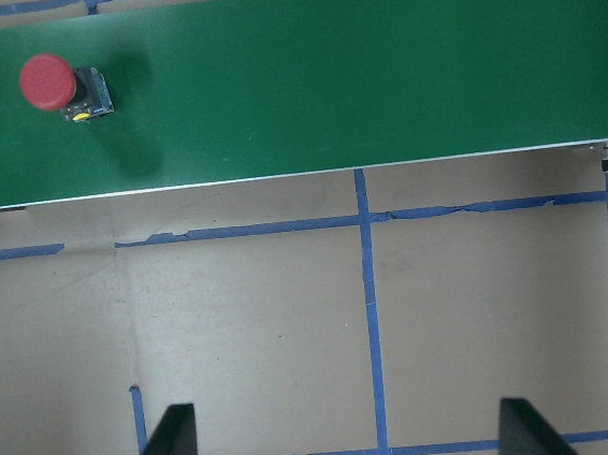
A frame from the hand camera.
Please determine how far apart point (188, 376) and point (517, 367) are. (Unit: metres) 0.330
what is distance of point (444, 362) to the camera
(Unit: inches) 19.6
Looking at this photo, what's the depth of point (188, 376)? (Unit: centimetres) 50.9
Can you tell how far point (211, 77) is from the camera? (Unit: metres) 0.416
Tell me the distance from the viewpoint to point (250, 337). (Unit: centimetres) 50.3
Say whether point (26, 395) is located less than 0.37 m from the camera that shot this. No
